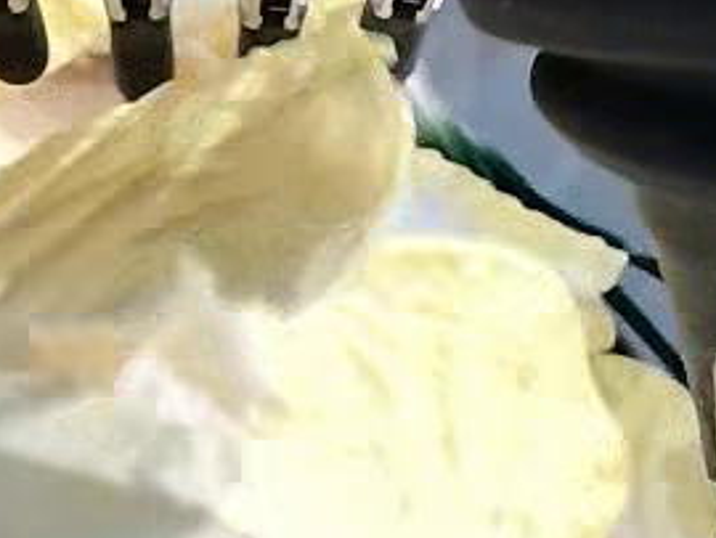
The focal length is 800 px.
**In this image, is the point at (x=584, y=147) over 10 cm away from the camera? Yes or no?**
no

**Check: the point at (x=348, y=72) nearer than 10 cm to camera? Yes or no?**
no

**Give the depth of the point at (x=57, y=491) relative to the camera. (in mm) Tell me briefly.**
The camera sees the point at (x=57, y=491) at a depth of 142 mm.

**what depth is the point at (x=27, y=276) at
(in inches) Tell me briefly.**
The camera is separated from the point at (x=27, y=276) by 5.8 in.

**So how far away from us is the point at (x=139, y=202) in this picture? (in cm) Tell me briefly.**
The range from the camera to the point at (x=139, y=202) is 15.1 cm.

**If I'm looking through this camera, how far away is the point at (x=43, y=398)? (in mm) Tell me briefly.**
The point at (x=43, y=398) is at a depth of 148 mm.

